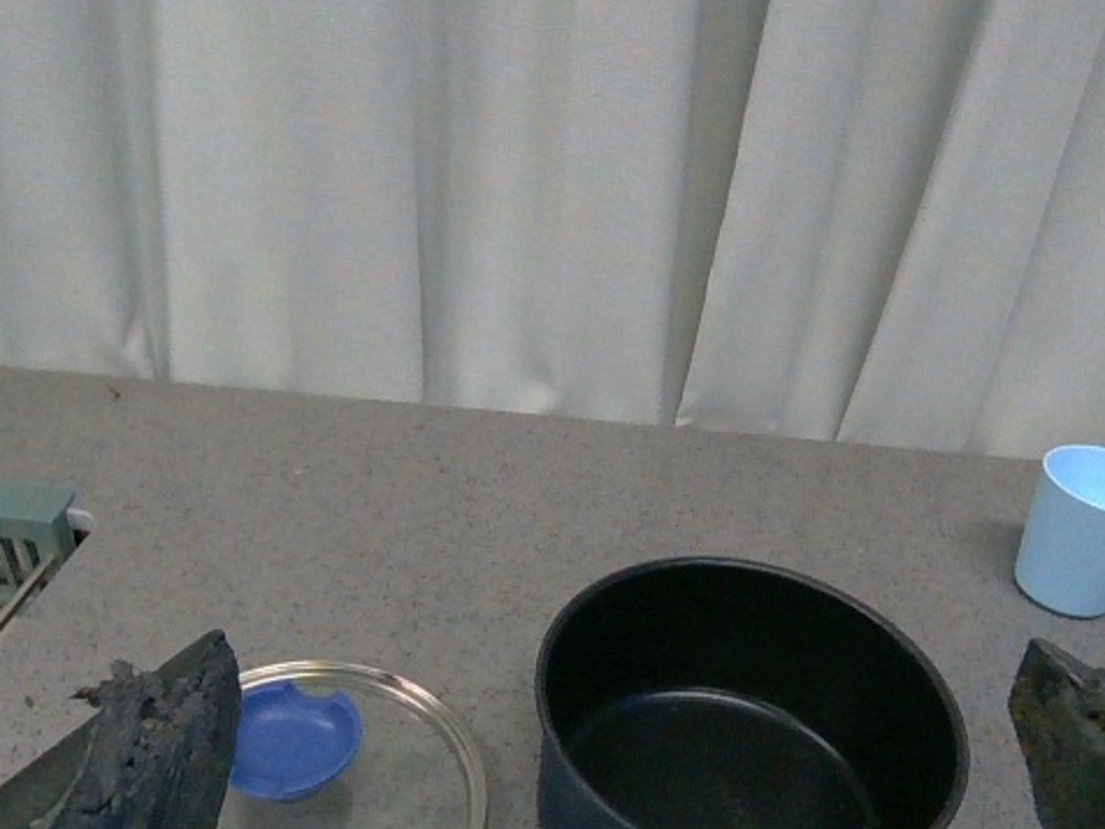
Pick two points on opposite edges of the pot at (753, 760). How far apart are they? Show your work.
Actual span: about 15.0 cm
Edge pixels: (540, 784), (955, 809)
Apparent span = sqrt((955 - 540)^2 + (809 - 784)^2) = 416 px
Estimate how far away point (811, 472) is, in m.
0.68
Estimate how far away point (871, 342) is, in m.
0.67
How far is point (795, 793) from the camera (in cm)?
42.1
